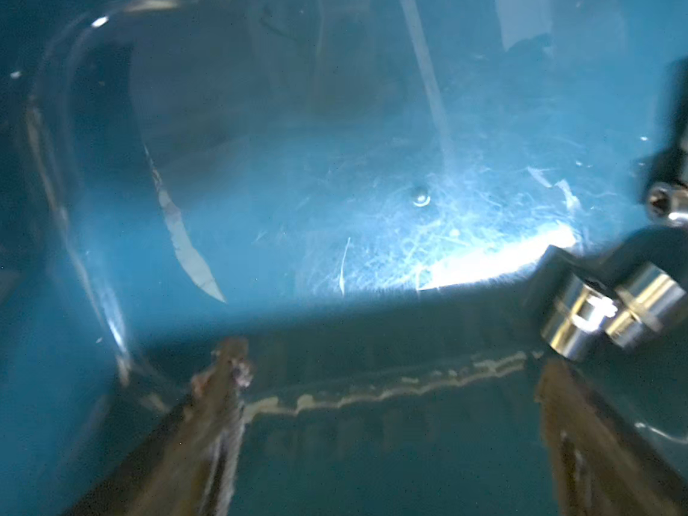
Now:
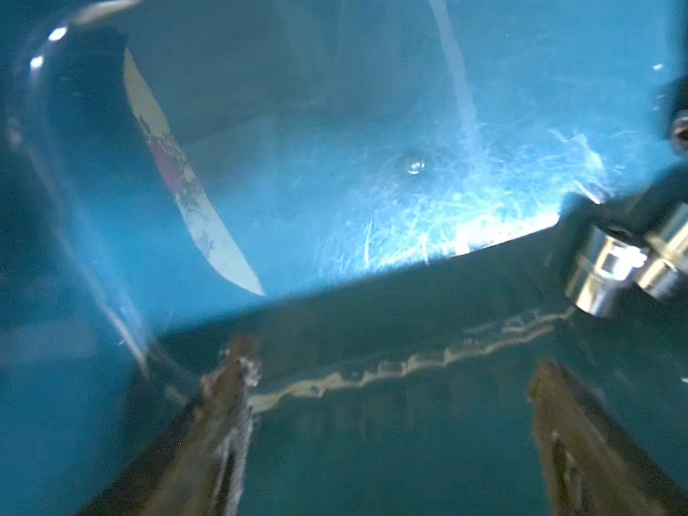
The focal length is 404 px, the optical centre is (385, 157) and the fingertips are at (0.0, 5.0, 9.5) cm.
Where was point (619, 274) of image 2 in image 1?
[593, 321]
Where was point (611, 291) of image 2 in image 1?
[583, 336]
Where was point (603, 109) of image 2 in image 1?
[591, 171]
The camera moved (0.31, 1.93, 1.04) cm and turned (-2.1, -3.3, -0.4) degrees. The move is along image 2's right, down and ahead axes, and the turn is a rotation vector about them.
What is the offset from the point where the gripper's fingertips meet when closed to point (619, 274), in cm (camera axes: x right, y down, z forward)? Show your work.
Same point in image 1: (593, 321)
Lens distortion: small, but non-square pixels can throw off triangulation
Depth ≈ 13.3 cm
Right of the camera ≈ 7.7 cm
Down from the camera ≈ 3.6 cm
Offset = (right, down, depth) - fingertips = (7.7, 3.6, 13.3) - (0.0, 5.0, 9.5) = (7.7, -1.4, 3.8) cm
Between the fingers? no
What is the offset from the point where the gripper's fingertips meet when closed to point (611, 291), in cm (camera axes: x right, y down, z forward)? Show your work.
Same point in image 1: (583, 336)
Lens distortion: small, but non-square pixels can throw off triangulation
Depth ≈ 13.7 cm
Right of the camera ≈ 7.7 cm
Down from the camera ≈ 4.3 cm
Offset = (right, down, depth) - fingertips = (7.7, 4.3, 13.7) - (0.0, 5.0, 9.5) = (7.7, -0.7, 4.2) cm
Between the fingers? no
